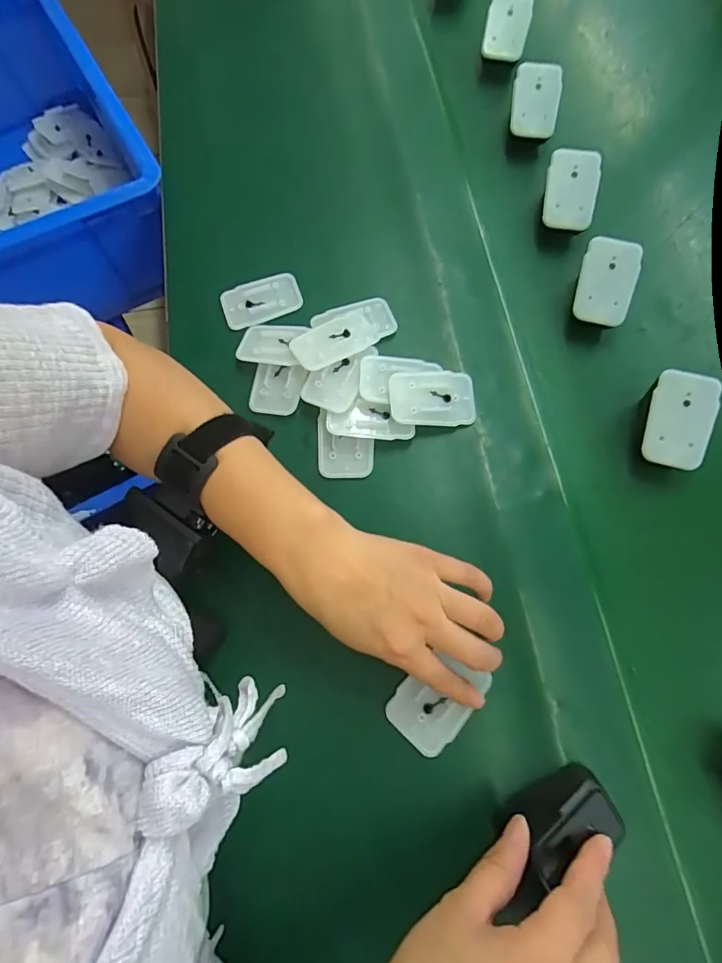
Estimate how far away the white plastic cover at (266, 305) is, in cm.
41.9
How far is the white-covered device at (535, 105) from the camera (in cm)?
43.2
